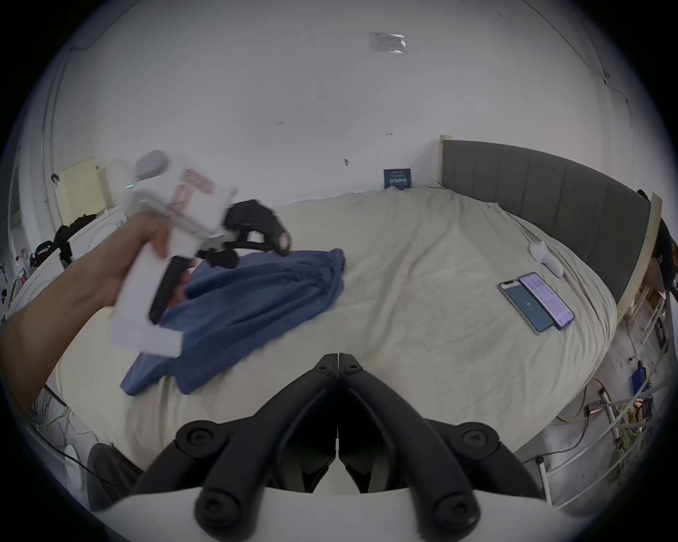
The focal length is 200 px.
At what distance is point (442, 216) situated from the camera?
0.627 meters

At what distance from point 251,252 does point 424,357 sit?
0.498m

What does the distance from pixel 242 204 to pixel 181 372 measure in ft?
0.915

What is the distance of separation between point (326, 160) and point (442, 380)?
114.4 cm

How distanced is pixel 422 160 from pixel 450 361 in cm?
121.9

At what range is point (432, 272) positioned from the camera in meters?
0.398

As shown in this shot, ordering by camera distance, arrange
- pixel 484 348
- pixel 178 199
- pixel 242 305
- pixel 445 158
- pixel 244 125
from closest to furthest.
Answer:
pixel 178 199 < pixel 484 348 < pixel 242 305 < pixel 244 125 < pixel 445 158

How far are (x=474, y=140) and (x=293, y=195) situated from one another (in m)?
1.293

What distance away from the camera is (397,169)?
3.584ft

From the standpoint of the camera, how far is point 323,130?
3.063ft

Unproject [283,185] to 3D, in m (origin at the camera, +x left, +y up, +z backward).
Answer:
(0.325, 0.500, -1.077)

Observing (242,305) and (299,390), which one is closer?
(299,390)

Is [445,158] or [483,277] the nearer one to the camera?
[483,277]

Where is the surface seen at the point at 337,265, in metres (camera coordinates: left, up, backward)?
(0.003, 0.011, -0.418)

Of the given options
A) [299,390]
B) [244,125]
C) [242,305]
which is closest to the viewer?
[299,390]

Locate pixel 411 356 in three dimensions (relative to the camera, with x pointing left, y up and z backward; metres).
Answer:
(-0.104, -0.122, -0.258)

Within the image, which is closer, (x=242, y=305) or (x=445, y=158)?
(x=242, y=305)

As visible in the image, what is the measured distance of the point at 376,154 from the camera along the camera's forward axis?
1.035 meters

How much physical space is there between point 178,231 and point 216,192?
5.6 cm

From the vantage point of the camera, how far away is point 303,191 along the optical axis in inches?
43.89

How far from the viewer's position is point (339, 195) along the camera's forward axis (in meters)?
1.001

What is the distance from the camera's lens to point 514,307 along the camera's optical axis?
0.952ft

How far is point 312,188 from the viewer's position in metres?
1.111
